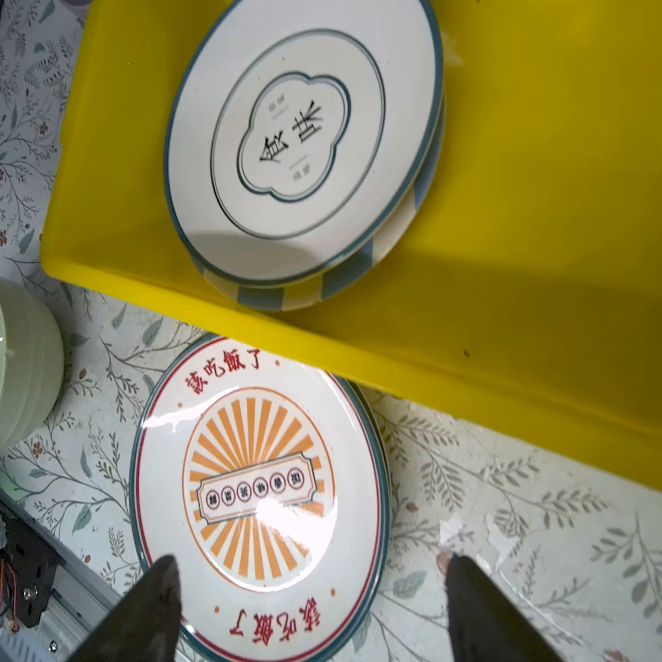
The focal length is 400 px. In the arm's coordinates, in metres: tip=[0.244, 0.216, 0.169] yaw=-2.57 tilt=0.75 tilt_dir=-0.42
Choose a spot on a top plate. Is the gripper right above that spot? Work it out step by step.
Top plate: pixel (303, 115)
Going straight down, the gripper lands at: (434, 477)
Error right in the picture ≈ -0.068 m
Error up in the picture ≈ 0.214 m
Picture right, in the arm's axes = (cos(yaw), sin(yaw)) = (cos(-2.57), sin(-2.57)) = (-0.841, -0.541)
Picture up, in the arm's axes = (-sin(yaw), cos(yaw)) = (0.541, -0.841)
Move = error right · picture right + error up · picture up = -0.068 · (-0.841, -0.541) + 0.214 · (0.541, -0.841) = (0.173, -0.143) m
New position = tip + move = (0.244, 0.216) + (0.173, -0.143) = (0.417, 0.073) m
Length of the move = √(0.173² + (-0.143)²) = 0.224 m
Lined up (within 0.02 m)? 0.224 ≥ 0.02, so no
